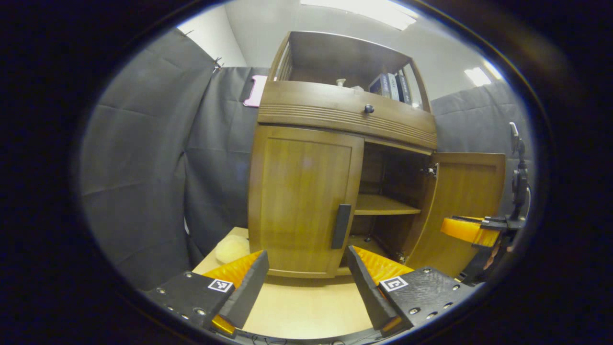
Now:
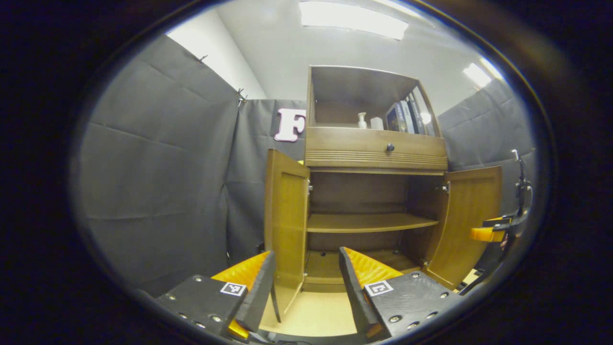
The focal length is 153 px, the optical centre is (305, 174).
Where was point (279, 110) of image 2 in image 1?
[254, 76]
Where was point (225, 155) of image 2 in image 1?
[189, 121]
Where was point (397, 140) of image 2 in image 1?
[378, 104]
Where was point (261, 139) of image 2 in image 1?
[229, 104]
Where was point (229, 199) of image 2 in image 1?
[189, 169]
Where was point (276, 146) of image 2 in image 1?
[244, 112]
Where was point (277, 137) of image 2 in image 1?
[246, 102]
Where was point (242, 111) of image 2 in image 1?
[215, 78]
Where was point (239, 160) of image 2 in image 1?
[202, 127]
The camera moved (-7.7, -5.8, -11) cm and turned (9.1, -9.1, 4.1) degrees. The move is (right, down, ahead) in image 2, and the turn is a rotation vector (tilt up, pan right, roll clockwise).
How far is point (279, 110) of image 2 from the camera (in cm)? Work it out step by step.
In image 1: (254, 76)
Lens distortion: too large to triangulate
Depth by eye ≈ 126.0 cm
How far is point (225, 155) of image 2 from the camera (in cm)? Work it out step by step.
In image 1: (189, 121)
Lens distortion: too large to triangulate
Depth by eye ≈ 106.2 cm
